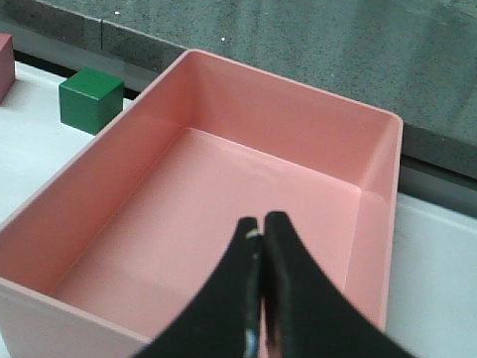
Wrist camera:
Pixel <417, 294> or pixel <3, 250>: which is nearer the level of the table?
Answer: pixel <417, 294>
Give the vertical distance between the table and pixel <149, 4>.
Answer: 3.7 inches
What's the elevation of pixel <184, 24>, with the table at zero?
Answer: 3.8 inches
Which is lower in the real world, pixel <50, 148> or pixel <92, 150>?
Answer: pixel <50, 148>
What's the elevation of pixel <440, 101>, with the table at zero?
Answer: 3.7 inches
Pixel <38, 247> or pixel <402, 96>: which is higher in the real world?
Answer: pixel <402, 96>
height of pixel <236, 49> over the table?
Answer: 3.7 inches
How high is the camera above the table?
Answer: 14.0 inches
